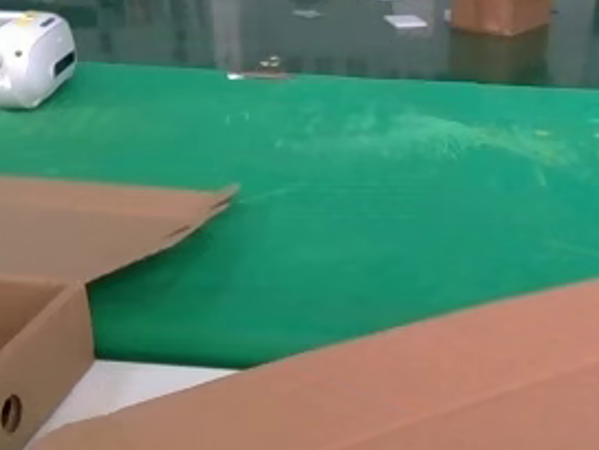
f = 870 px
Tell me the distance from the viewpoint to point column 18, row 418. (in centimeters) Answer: 43.0 centimeters
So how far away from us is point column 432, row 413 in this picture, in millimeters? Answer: 351 millimeters
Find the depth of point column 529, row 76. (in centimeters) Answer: 322.5 centimeters
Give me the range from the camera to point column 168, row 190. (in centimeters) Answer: 69.1 centimeters
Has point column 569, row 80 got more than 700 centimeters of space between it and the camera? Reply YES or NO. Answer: NO
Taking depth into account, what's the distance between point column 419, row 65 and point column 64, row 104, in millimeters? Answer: 2609 millimeters
